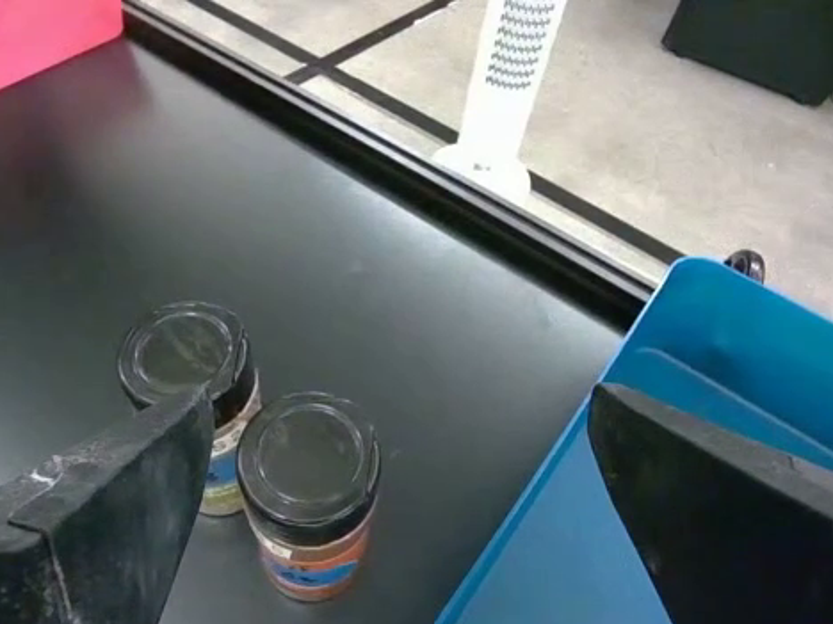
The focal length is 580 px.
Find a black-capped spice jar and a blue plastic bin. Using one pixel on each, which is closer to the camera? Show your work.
Black-capped spice jar: pixel (310, 443), depth ~ 17.6 cm
Blue plastic bin: pixel (728, 352), depth ~ 30.6 cm
Depths: 17.6 < 30.6
Closer: black-capped spice jar
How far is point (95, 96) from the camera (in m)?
0.448
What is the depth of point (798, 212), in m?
1.705
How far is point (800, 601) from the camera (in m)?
0.064
